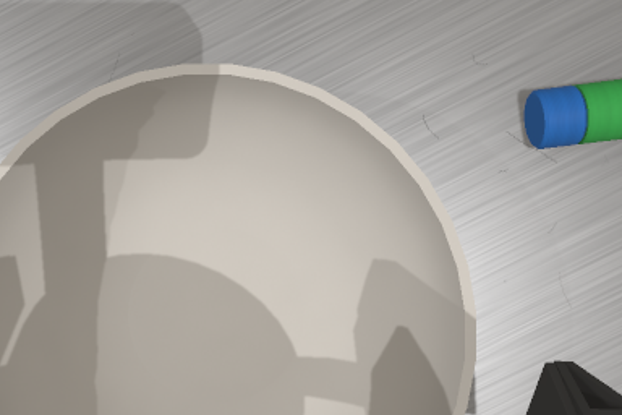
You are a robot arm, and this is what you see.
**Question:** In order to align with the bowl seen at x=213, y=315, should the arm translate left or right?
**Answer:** Confirmed: left.

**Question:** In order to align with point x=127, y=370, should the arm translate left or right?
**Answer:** Confirmed: left.

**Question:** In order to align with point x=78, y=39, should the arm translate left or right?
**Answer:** Confirmed: left.

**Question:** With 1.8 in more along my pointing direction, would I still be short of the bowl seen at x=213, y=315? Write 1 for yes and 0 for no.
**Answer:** 1

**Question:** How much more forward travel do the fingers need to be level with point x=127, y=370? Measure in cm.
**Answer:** About 7.6 cm along the axis.

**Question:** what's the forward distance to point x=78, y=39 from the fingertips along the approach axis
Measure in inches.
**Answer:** Still 5.8 in.

